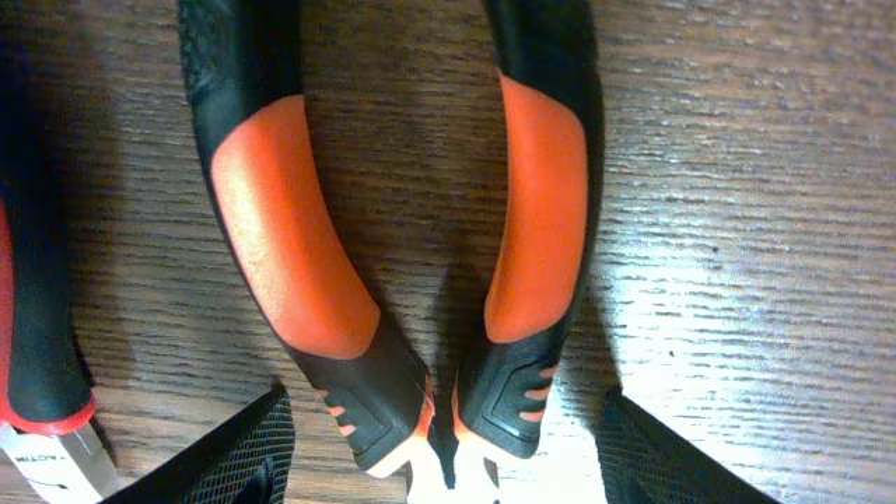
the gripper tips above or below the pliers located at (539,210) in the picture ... below
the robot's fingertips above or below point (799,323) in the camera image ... below
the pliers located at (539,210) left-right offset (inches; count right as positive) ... 0.5
